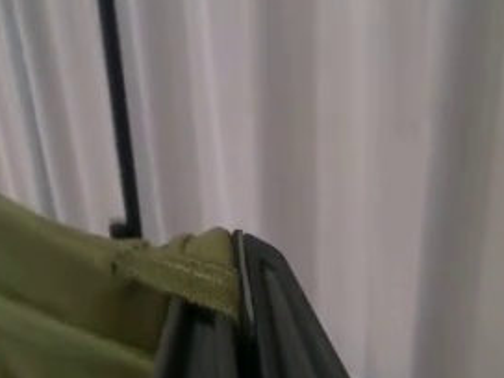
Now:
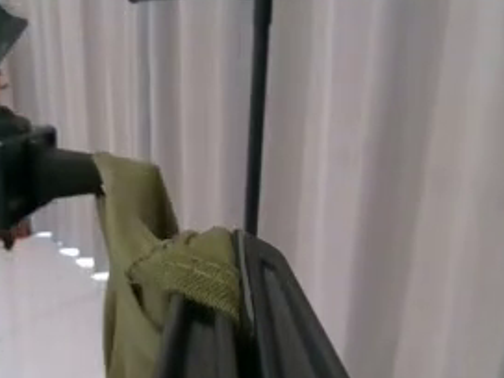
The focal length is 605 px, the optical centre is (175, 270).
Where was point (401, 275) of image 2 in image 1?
[310, 209]
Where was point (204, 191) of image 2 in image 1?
[101, 153]
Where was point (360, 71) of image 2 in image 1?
[236, 1]
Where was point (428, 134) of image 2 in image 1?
[315, 59]
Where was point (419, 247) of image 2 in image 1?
[323, 178]
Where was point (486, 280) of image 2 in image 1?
[392, 201]
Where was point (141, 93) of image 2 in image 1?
[15, 57]
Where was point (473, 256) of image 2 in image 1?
[376, 179]
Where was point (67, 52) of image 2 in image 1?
out of view
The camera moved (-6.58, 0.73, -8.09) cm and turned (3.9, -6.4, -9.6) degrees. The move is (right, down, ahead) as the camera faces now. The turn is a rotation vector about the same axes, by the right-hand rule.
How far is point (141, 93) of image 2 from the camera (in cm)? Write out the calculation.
In image 1: (15, 57)
Lens distortion: small
Without the rotation = (15, 57) rotated by (-3.9, 6.4, 9.6) degrees = (120, 89)
Disparity in x = 120 - 141 = -21 px
Pixels from centre = 120 - 175 = -55 px
Depth = (focal length * move right - pixels from centre * move ahead) / disparity = (605 * (-6.58) - (-55) * (-8.09)) / (-21) = (-3980.9 - 444.95) / (-21) = -4425.85 / (-21) = 210.8 cm
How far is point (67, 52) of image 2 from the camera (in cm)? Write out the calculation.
In image 1: out of view, so can't triangulate
Estimated depth: about 253.0 cm
